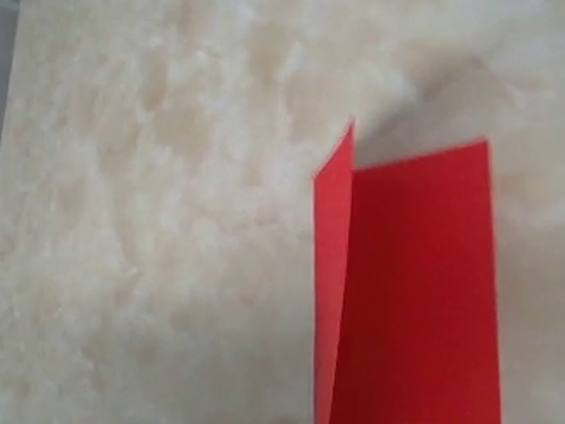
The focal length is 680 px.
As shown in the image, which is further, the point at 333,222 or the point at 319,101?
the point at 319,101

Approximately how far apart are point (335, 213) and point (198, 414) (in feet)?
0.511

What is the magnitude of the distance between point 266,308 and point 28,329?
1.115ft

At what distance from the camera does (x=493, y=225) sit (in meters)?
0.269

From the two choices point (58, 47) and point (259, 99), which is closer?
point (259, 99)

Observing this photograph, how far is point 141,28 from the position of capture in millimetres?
540

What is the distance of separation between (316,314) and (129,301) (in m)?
0.194

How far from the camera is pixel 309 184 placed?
357mm

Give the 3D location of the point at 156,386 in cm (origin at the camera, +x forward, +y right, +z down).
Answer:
(43.8, -8.1, 11.2)

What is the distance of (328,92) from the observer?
35.6 centimetres

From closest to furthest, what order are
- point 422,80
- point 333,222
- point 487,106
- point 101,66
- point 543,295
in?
point 543,295 → point 487,106 → point 422,80 → point 333,222 → point 101,66

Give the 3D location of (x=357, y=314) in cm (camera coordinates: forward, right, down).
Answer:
(31.5, 3.5, 4.7)

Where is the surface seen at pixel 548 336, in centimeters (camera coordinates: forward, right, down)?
(24.5, 9.5, 4.5)

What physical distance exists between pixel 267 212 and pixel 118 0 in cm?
30.4

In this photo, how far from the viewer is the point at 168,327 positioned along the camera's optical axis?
17.26 inches

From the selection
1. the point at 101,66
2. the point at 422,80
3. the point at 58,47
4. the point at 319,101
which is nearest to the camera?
the point at 422,80

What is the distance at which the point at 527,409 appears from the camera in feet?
0.810

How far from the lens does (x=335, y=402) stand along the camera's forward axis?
31.8cm

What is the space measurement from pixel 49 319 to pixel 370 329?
370 mm

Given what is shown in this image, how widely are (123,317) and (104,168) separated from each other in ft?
0.432

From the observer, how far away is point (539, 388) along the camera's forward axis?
0.244 meters

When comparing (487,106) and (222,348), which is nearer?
(487,106)

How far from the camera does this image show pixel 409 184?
0.305 meters
